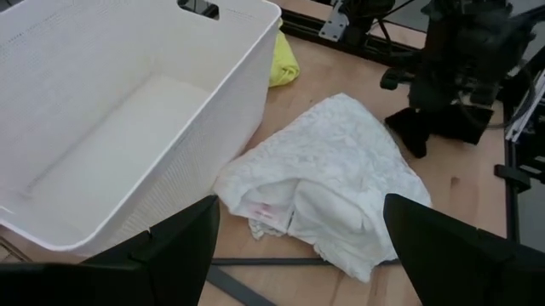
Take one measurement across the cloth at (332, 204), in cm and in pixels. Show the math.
Physical span: about 25.4 cm
Endpoints: (279, 131), (376, 264)
Apparent span = sqrt((376 - 279)^2 + (264 - 131)^2) = 165 px
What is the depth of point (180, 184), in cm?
30.3
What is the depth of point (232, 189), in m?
0.407
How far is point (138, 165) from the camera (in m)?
0.471
